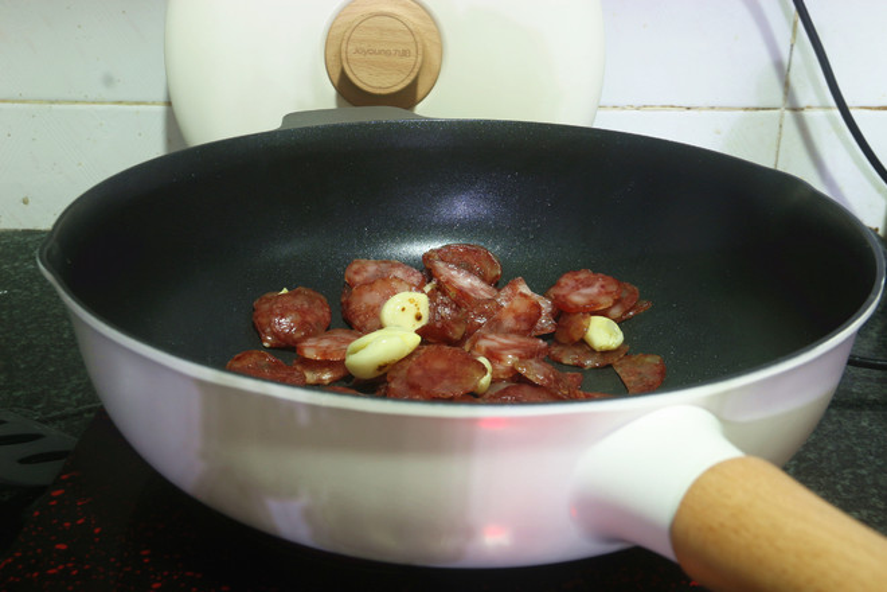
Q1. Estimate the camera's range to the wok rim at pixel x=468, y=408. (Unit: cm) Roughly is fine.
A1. around 38 cm

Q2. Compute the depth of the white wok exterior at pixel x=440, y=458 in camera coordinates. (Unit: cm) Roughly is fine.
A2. around 39 cm

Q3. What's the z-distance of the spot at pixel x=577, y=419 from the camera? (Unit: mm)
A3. around 383 mm

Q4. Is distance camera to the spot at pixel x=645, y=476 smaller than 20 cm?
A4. no

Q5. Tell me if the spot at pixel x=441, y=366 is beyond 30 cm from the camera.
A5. yes

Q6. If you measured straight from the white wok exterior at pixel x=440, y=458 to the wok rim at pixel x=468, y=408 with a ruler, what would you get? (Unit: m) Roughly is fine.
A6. around 0.02 m

